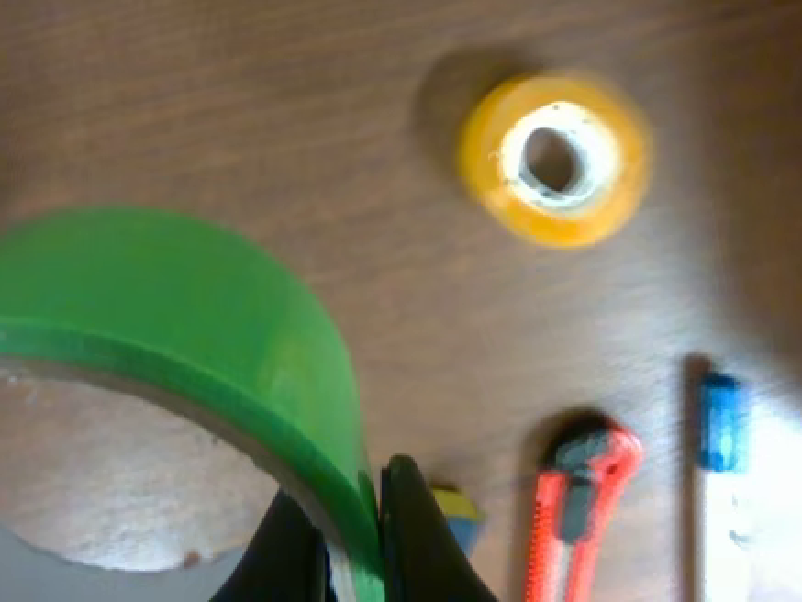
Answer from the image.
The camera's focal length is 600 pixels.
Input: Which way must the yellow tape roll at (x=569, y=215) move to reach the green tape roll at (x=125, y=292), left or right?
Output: Left
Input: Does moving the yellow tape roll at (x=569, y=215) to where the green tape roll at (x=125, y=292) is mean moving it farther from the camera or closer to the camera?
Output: Closer
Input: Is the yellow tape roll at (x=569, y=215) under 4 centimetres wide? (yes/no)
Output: No
